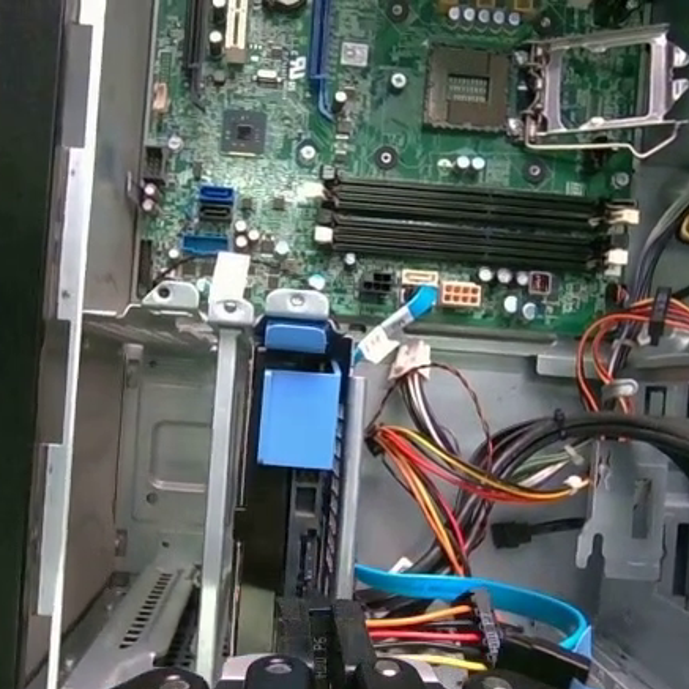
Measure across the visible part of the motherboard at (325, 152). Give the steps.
Physical size: about 24.1 cm
Edges: (146, 143), (631, 170)
Apparent size = sqrt((631 - 146)^2 + (170 - 143)^2) = 486 px
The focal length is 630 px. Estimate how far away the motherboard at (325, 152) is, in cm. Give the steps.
Distance = focal length * physical size / apparent size = 630 * 24.1 / 486 = 31.2 cm
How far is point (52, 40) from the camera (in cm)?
15.2
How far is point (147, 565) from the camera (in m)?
0.320
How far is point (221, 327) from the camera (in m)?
0.172
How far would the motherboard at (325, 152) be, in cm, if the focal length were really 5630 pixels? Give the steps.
Distance = focal length * physical size / apparent size = 5630 * 24.1 / 486 = 279.2 cm
